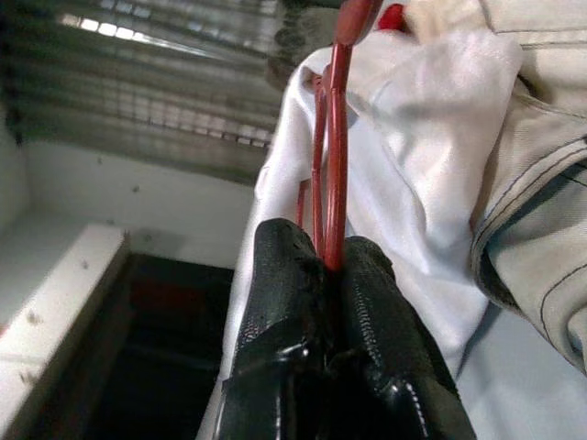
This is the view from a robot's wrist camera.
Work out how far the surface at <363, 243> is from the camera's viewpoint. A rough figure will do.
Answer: 0.09 m
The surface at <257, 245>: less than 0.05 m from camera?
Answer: no
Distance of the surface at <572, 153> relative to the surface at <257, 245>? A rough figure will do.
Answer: 0.10 m
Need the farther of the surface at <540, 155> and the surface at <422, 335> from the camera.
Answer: the surface at <540, 155>
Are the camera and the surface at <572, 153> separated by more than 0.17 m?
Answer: no
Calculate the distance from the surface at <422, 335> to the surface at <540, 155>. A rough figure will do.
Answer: 0.09 m
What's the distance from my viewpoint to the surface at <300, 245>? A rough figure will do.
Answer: 0.08 m
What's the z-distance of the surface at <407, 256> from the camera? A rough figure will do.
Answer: 0.20 m
